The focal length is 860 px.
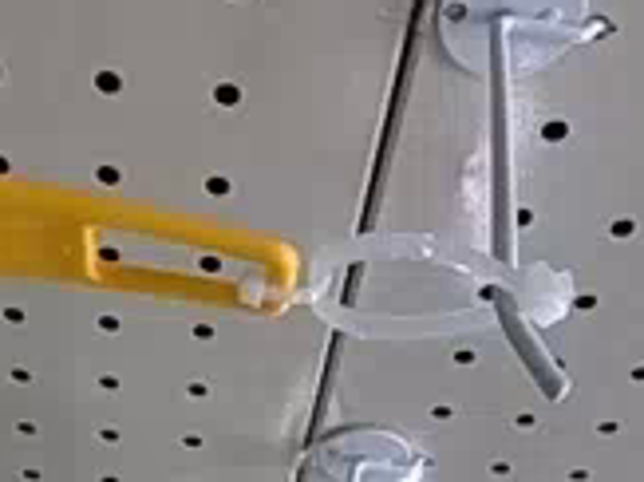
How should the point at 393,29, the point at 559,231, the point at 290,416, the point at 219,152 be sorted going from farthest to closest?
1. the point at 290,416
2. the point at 559,231
3. the point at 219,152
4. the point at 393,29

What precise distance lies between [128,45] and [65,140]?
0.03 meters

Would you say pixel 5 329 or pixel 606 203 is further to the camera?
pixel 5 329

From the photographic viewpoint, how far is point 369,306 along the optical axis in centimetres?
25.8

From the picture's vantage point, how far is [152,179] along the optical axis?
8.80 inches

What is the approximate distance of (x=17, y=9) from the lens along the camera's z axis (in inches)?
7.43

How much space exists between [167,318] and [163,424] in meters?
0.05

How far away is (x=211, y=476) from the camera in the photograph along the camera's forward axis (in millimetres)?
316

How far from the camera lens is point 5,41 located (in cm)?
19.4

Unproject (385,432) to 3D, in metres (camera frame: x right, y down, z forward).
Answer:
(0.021, 0.065, 0.298)

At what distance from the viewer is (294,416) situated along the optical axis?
29.3cm

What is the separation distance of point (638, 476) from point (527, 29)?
7.75 inches

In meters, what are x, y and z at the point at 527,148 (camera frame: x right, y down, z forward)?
(0.052, -0.024, 0.220)

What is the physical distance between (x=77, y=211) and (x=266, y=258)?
28 mm

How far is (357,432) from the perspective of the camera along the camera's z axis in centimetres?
29.8

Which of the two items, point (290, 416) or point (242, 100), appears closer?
point (242, 100)

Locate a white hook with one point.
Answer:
(507, 120)

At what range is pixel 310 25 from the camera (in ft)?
0.64
